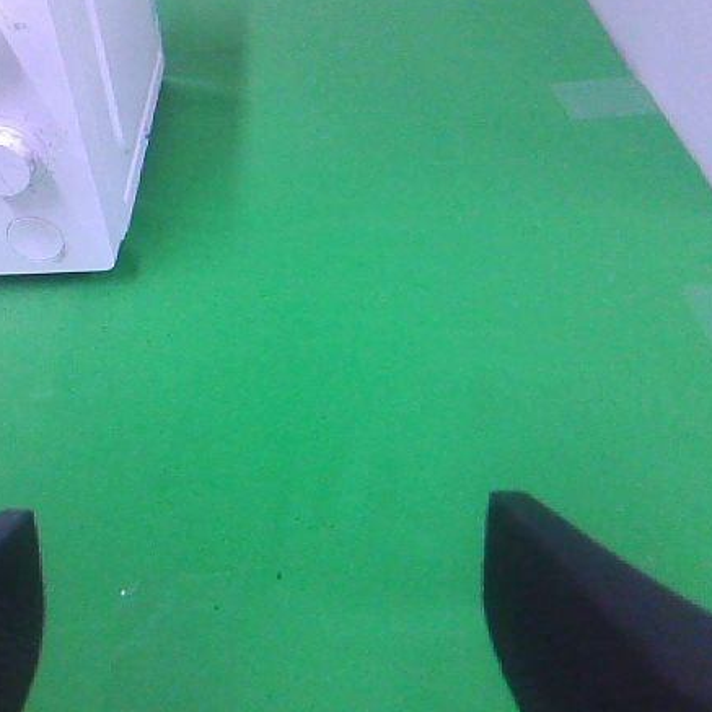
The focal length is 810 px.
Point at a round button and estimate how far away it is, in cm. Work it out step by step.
Pixel: (39, 241)
Edge pixels: (8, 239), (64, 239)
Size in the image = 64 - 8 = 56 px
Real size ≈ 3.5 cm
Distance = focal length · real size / size in the image = 810 · 3.5 / 56 = 50.6 cm
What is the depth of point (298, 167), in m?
0.623
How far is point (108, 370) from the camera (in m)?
0.495
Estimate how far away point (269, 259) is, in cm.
55.4
